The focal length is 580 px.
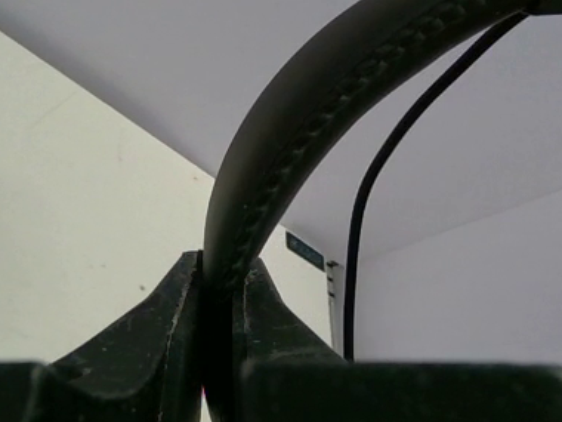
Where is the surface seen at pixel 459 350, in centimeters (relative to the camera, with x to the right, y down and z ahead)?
(26.3, 20.6, 87.7)

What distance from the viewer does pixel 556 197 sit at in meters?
0.889

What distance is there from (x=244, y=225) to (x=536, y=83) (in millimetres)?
703

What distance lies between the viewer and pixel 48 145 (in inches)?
24.10

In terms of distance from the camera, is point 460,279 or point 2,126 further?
point 460,279

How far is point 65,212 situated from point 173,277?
0.519m

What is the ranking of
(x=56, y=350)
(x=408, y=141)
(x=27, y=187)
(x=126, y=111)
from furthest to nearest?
1. (x=408, y=141)
2. (x=126, y=111)
3. (x=27, y=187)
4. (x=56, y=350)

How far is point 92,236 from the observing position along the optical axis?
0.616m

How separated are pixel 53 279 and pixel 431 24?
1.750ft

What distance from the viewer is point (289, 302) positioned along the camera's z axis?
879 mm

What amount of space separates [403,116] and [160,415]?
724 mm

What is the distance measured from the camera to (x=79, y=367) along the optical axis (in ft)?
0.249

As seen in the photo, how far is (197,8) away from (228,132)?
0.646ft

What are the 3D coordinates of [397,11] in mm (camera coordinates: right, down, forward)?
(19, -33, 97)

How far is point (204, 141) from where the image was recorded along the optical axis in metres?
0.786

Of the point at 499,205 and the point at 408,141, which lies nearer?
the point at 408,141

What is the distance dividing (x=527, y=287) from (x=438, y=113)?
0.299m

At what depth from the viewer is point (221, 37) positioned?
0.647m

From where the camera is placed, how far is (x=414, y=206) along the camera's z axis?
0.922 m

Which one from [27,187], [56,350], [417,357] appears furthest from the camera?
[417,357]

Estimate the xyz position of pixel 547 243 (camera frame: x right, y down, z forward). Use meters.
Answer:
(0.388, 0.047, 0.868)

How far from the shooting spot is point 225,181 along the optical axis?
0.360ft
